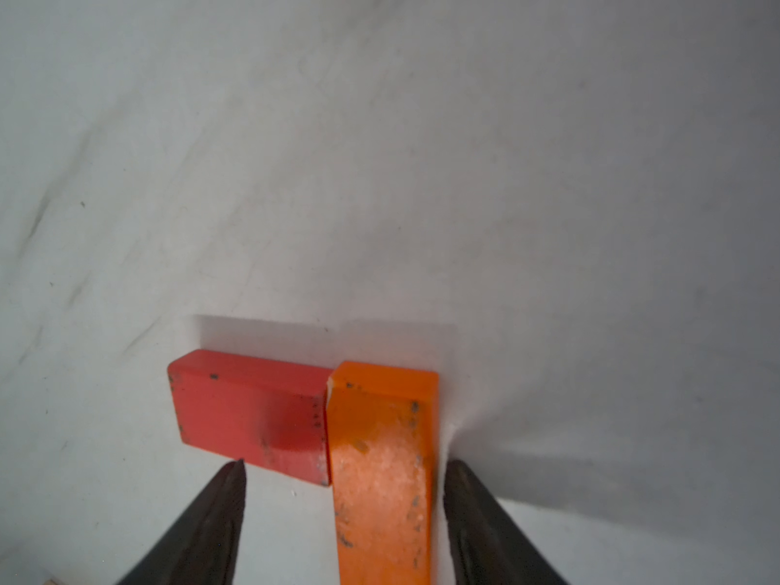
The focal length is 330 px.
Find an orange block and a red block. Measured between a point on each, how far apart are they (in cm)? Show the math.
Orange block: at (381, 413), depth ≈ 8.2 cm
Red block: at (248, 403), depth ≈ 10.0 cm
Offset in the image plane ≈ 3.9 cm
Depth offset = 10.0 - 8.2 = 1.8 cm
Distance = sqrt(offset in the image plane^2 + depth offset^2) = sqrt(3.9^2 + 1.8^2) = 4.3 cm
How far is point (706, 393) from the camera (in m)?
0.068
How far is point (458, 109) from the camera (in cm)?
7.3
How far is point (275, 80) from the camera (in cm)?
8.7
